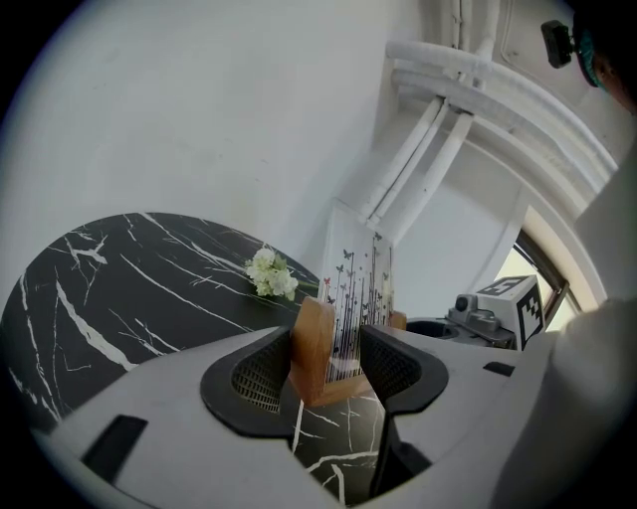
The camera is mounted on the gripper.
At what distance from the camera does the spot at (269,335) appear? Give it in mm. Just the number. Answer: 92
The spot at (280,242) or the spot at (238,207), which one's closer? Answer: spot at (238,207)
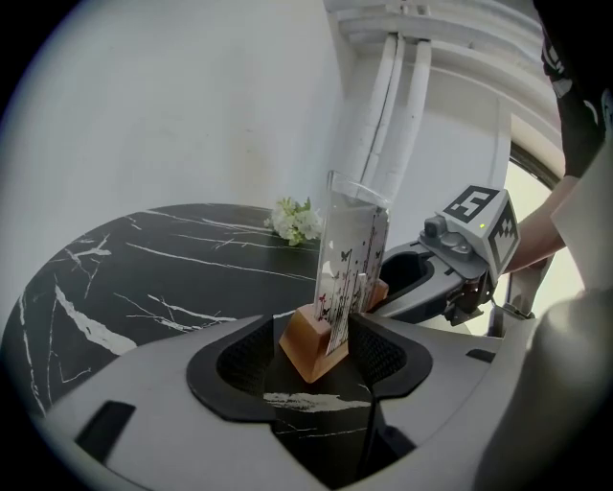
At what distance from the camera does the spot at (275,252) appear? Give it in mm. Just the number. Answer: 260
The spot at (192,149) or the spot at (414,307), which one's closer? Answer: spot at (414,307)
